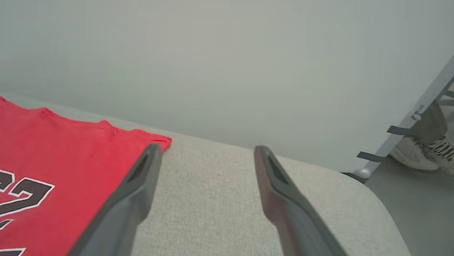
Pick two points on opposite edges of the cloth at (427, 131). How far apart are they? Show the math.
Actual span: about 13.6 cm
Opposite edges: (420, 142), (442, 113)
Span in the image = sqrt((442 - 420)^2 + (142 - 113)^2) = 36 px
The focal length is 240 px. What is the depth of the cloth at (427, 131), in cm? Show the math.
Depth = focal length * actual span / span in the image = 240 * 13.6 / 36 = 90.7 cm
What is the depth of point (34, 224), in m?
0.256
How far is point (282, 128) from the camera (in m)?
0.613
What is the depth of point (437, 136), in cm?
92.2
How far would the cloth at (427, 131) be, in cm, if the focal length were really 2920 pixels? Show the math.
Depth = focal length * actual span / span in the image = 2920 * 13.6 / 36 = 1103.1 cm
